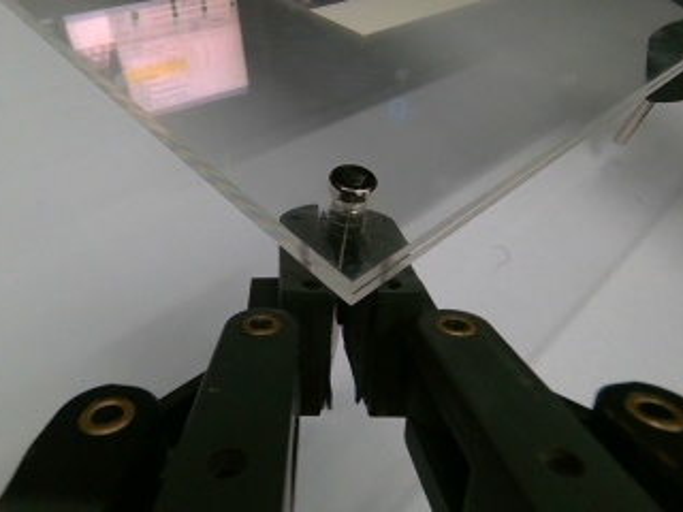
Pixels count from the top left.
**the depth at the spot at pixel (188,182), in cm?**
17.0

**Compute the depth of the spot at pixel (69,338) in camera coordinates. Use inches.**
4.9

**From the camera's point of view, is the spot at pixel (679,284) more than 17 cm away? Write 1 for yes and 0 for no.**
1

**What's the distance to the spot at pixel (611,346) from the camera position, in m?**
0.184

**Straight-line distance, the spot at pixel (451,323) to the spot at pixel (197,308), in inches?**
3.6

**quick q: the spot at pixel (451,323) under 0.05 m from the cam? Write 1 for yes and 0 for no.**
0

